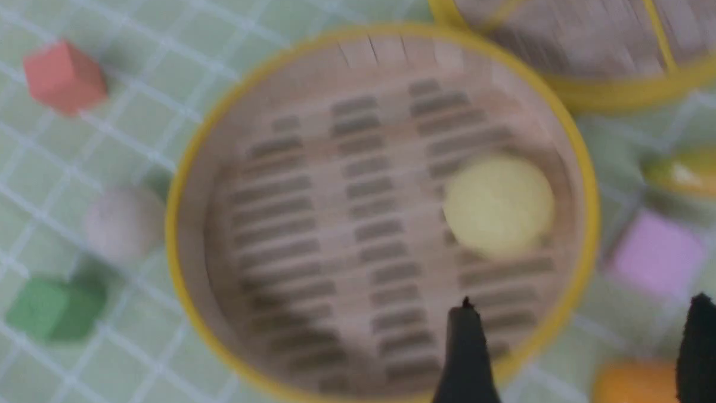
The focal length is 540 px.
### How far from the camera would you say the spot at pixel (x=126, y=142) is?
about 14.9 inches

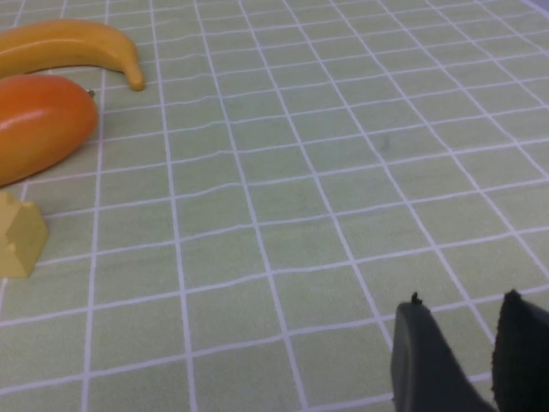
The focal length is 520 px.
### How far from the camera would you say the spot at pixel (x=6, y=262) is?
about 10.9 inches

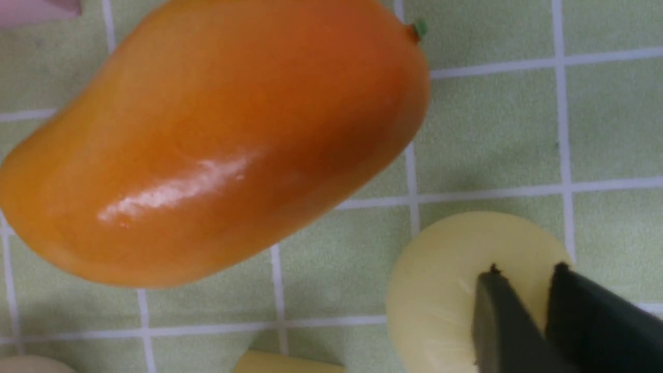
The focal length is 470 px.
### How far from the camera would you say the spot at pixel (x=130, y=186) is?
about 4.5 inches

